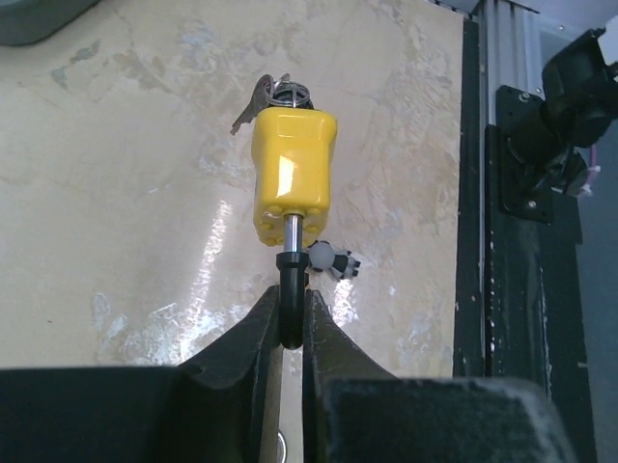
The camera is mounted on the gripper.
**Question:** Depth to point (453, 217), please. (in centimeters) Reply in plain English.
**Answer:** The distance between the lens and point (453, 217) is 43.2 centimetres.

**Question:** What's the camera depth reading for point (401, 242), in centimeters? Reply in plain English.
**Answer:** In camera coordinates, point (401, 242) has a depth of 40.3 centimetres.

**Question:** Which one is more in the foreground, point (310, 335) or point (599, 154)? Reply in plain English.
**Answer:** In the depth comparison of point (310, 335) and point (599, 154), the closer one is point (310, 335).

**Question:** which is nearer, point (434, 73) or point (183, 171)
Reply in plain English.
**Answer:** Of point (434, 73) and point (183, 171), the shallower in depth is point (183, 171).

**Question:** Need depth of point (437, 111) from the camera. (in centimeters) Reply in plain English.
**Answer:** Point (437, 111) sits 48.6 centimetres from the camera.

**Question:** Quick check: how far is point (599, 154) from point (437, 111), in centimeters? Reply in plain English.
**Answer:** Measured in 3D, the distance from point (599, 154) to point (437, 111) is 24.0 centimetres.

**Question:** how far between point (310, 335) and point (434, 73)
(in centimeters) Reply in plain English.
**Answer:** In the real scene, point (310, 335) and point (434, 73) are separated by 50.9 centimetres, point to point.

